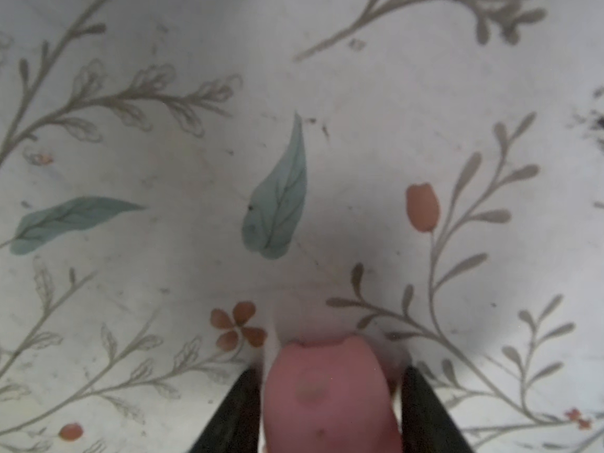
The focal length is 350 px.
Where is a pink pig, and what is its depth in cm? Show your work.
Pixel: (333, 439)
Endpoints: (265, 436), (396, 420)
Size in pixels = sqrt((396 - 265)^2 + (436 - 420)^2) = 132 px
True size: about 2.9 cm
Distance from the camera = focal length * true size / size in pixels = 350 * 2.9 / 132 = 7.7 cm
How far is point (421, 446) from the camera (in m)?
0.076
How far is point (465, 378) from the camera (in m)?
0.094
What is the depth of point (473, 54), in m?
0.070
